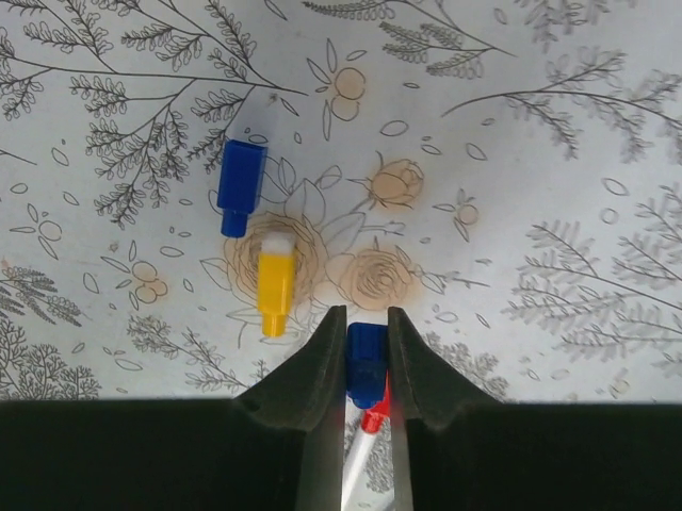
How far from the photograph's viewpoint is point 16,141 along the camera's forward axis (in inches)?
6.71

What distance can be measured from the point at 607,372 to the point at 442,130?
13.0cm

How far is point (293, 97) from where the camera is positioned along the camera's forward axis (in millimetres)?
160

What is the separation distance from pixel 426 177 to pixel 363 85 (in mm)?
39

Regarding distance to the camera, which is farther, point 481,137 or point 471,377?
point 471,377

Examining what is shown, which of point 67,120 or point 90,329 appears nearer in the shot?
point 67,120

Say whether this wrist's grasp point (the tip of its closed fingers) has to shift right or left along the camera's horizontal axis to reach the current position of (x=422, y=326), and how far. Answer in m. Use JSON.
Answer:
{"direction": "right", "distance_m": 0.024}

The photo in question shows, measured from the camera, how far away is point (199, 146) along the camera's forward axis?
0.550ft

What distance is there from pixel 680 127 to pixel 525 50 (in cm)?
6.5

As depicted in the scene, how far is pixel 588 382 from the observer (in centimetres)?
19.5

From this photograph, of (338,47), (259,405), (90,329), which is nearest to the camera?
(259,405)

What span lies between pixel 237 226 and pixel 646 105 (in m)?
0.15

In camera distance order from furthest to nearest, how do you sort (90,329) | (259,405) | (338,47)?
(90,329)
(338,47)
(259,405)

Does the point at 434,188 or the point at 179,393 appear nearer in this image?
the point at 434,188

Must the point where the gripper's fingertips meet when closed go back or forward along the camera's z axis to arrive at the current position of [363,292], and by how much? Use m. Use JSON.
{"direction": "forward", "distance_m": 0.036}

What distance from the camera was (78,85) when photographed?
6.41 inches

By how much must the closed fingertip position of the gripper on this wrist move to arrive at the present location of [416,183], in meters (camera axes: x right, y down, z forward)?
(0.018, -0.047, 0.020)

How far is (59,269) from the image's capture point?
0.614 ft

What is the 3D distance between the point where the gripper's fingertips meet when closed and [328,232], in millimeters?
43

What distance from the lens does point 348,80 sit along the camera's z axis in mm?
157

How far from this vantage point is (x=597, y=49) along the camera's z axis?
14.9 centimetres

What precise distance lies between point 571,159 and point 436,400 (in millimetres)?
126

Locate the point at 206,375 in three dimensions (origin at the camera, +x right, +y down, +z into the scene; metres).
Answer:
(-0.058, 0.052, 0.202)

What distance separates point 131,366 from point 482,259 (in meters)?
0.15

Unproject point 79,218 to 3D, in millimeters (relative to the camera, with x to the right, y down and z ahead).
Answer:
(-98, -14, 180)

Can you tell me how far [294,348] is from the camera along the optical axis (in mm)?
195

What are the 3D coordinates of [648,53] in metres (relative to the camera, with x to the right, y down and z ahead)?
(0.106, -0.070, 0.149)
